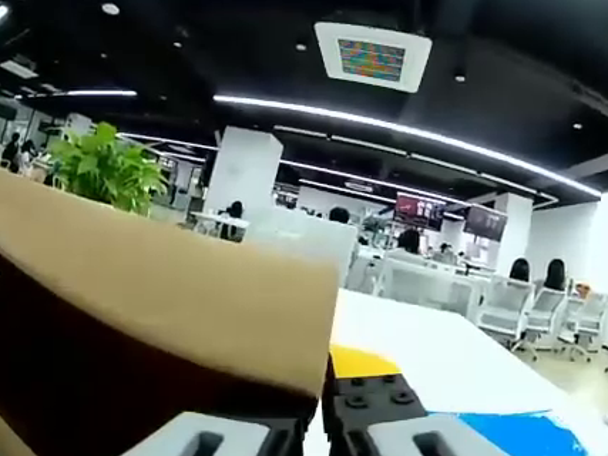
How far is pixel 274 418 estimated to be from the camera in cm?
6.7

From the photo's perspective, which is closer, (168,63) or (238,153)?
(168,63)

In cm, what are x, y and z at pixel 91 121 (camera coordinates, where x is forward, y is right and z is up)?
(466.3, -431.6, 205.8)

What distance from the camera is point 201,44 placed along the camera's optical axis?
281.5 cm

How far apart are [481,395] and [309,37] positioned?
9.668 feet

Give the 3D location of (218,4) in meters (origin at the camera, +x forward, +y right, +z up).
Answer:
(2.107, -0.799, 2.027)

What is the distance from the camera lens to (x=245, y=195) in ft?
14.99

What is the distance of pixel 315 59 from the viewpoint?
277.7 centimetres

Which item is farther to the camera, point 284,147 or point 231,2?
point 284,147

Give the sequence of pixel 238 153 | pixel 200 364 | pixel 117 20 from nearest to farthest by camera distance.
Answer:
1. pixel 200 364
2. pixel 117 20
3. pixel 238 153

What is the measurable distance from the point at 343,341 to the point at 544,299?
10.095ft

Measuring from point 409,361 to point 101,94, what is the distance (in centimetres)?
600.9

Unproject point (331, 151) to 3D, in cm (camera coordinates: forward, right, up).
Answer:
(469.6, 43.7, 122.0)

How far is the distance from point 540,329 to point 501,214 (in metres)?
1.50

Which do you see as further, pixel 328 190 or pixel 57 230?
pixel 328 190

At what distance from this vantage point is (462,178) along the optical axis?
15.036ft

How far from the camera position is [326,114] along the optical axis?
390.5cm

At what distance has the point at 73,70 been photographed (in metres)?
3.48

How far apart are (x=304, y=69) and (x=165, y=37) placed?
67.09 inches

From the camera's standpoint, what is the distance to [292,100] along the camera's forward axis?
12.775 ft

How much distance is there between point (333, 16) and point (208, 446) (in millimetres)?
2729

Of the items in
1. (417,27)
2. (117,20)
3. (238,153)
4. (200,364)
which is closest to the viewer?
(200,364)

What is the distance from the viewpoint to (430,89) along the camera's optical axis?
108.85 inches
